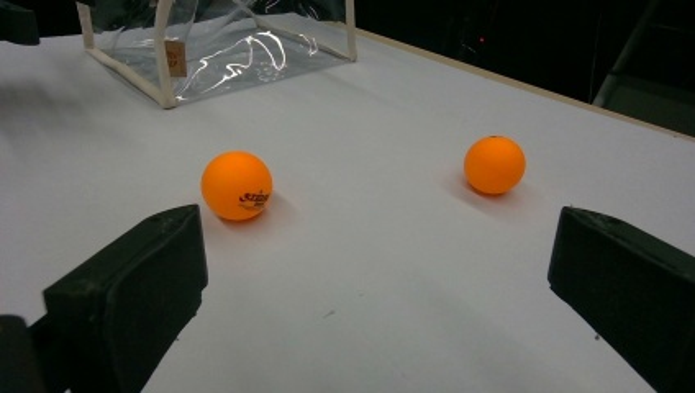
- How much is the distance from the spot at (356, 205) to the spot at (31, 284)?
A: 17.4cm B: 10.3cm
- A: 17.4cm
- How much is the distance from the spot at (131, 213) to the spot at (500, 362)?
A: 21.5cm B: 35.8cm
- A: 21.5cm
- How much is the distance from the spot at (136, 130) to the spot at (684, 110)?
A: 358.1cm B: 42.4cm C: 86.3cm D: 175.8cm
- D: 175.8cm
- Which has the lower depth value, the spot at (141, 133) or the spot at (131, 213)?
A: the spot at (141, 133) B: the spot at (131, 213)
- B: the spot at (131, 213)
